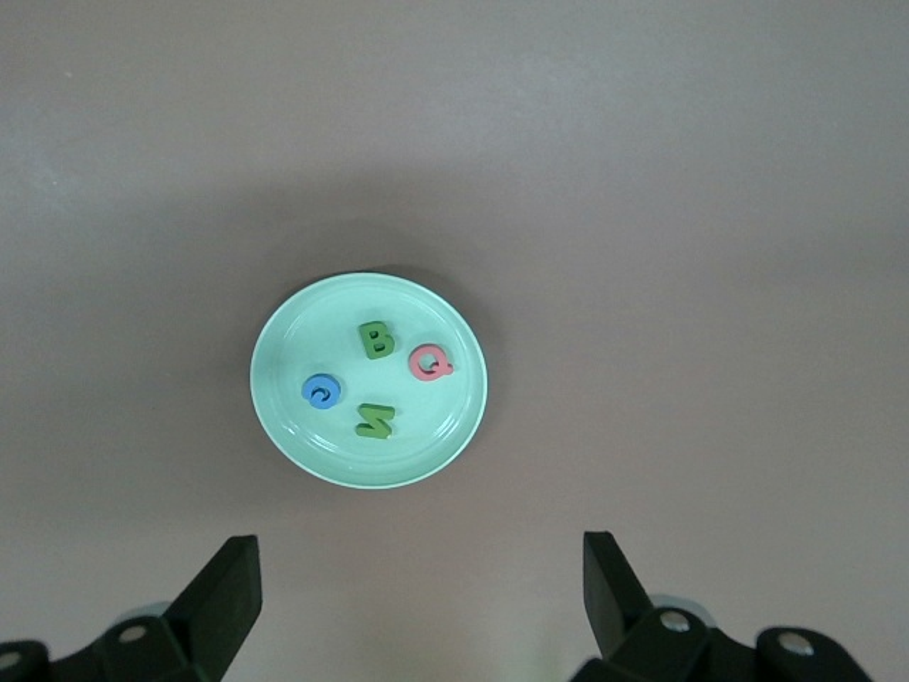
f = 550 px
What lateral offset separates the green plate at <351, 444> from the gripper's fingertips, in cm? left 8.3
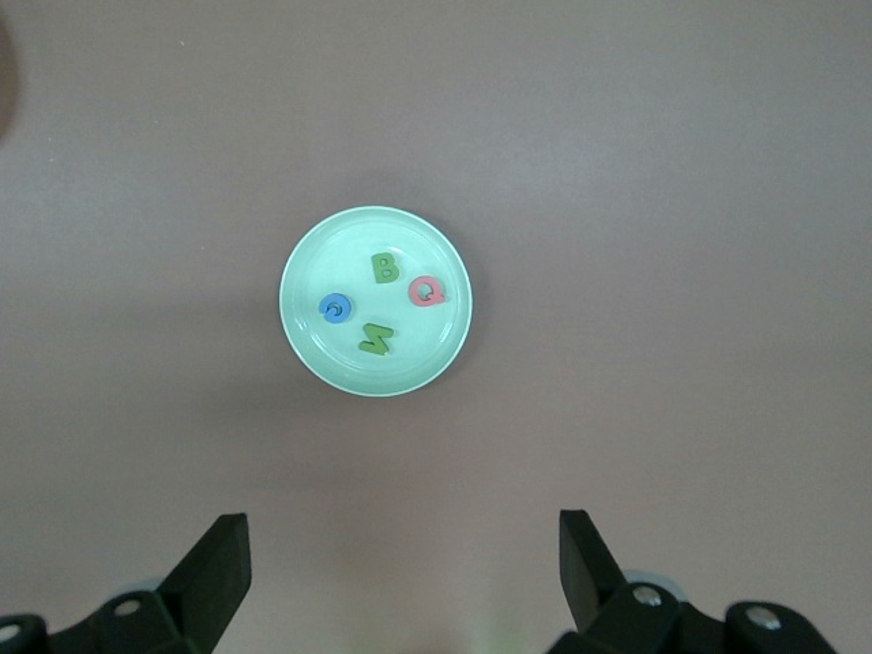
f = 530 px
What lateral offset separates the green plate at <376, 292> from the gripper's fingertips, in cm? left 5.2
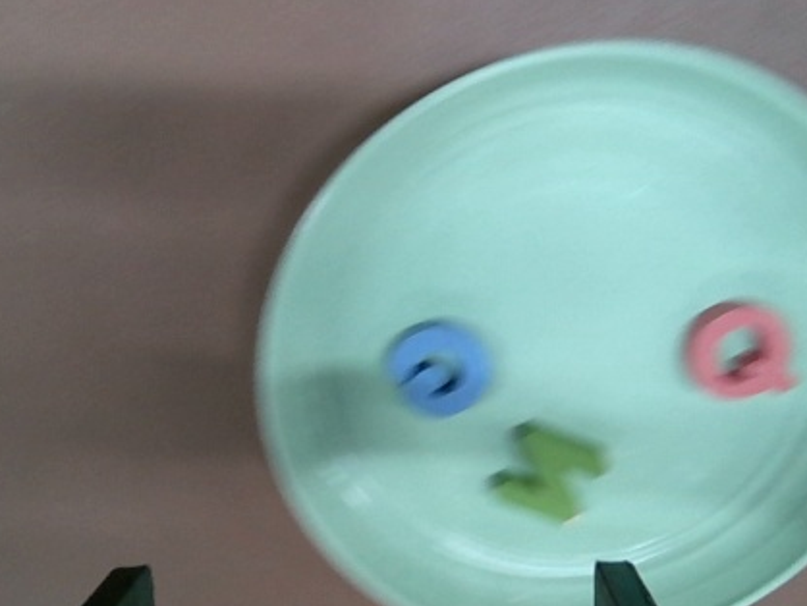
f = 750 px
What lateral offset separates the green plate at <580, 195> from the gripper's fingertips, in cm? right 6.0
